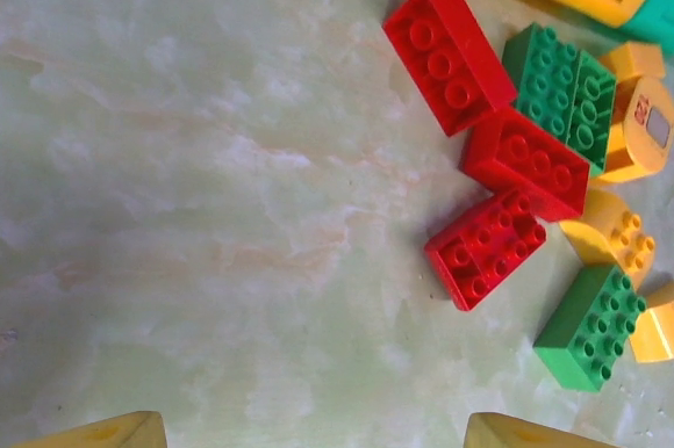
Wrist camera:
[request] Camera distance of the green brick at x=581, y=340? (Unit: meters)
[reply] I'd say 0.221m.
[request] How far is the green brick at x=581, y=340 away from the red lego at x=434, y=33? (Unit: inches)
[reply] 6.4in
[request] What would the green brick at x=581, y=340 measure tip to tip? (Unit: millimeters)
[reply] 67mm or so.
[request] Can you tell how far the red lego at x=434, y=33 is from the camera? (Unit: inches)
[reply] It's roughly 8.0in from the lens.
